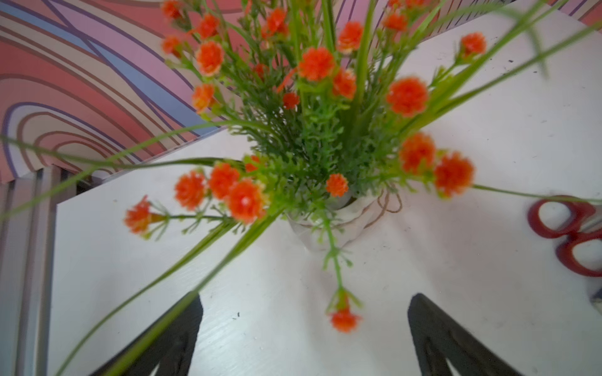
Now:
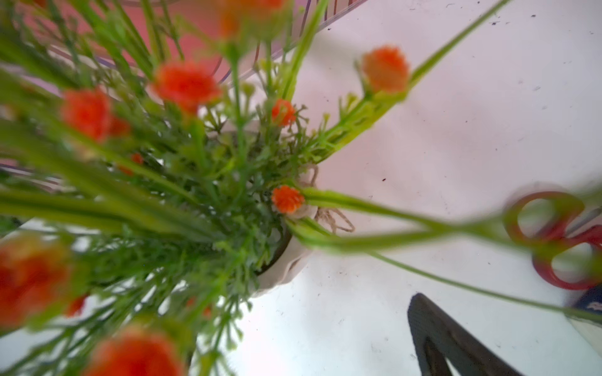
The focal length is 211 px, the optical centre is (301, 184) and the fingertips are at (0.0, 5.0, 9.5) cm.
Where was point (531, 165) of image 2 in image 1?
[546, 176]
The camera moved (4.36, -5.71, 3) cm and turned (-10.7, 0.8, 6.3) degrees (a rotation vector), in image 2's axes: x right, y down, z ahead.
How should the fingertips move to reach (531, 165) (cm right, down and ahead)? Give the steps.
Same point in image 1: (546, 176)
Lens distortion: small
With the camera's turn undone = (546, 176) rotated by (10.7, -0.8, -6.3) degrees = (543, 109)
Shift in y = 109 - 165 = -56 px
Pixels from centre = 109 - 184 = -75 px
Depth = (focal length · move down - pixels from centre · move ahead) / shift = (211 · (-5.71) - (-75) · 3) / (-56) = (-1204.81 - (-225)) / (-56) = -979.81 / (-56) = 17.5 cm
Right of the camera = (x - centre x) · depth / focal length = (531 - 301) · 17.5 / 211 = 19.1 cm
Down from the camera = (y - centre y) · depth / focal length = (165 - 184) · 17.5 / 211 = -1.6 cm
From the fingertips = (right, down, depth) - fingertips = (19.1, -1.6, 17.5) - (0.0, 5.0, 9.5) = (19.1, -6.6, 8.0) cm
Between the fingers? no
